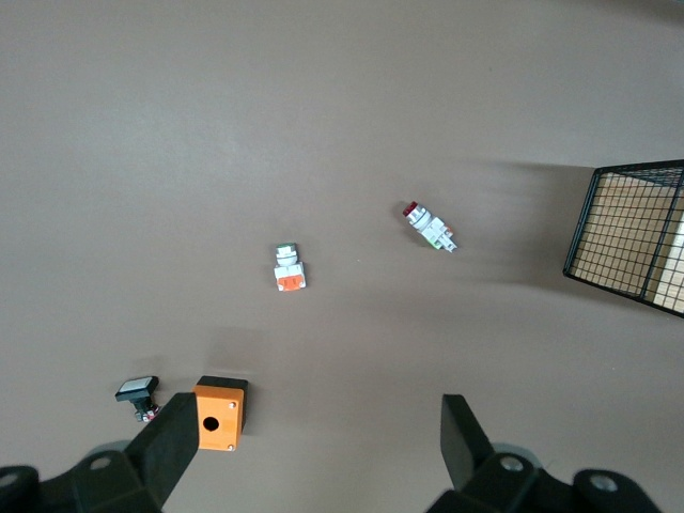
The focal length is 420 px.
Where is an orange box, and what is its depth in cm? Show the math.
Pixel: (221, 395)
Edge pixels: (216, 449), (220, 377)
Apparent size = sqrt((220 - 216)^2 + (449 - 377)^2) = 72 px
Actual size: about 9.7 cm
Depth = focal length * actual size / apparent size = 420 * 9.7 / 72 = 56.6 cm
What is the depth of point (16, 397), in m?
0.613
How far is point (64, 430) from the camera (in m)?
0.624
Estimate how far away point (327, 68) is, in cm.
54.9
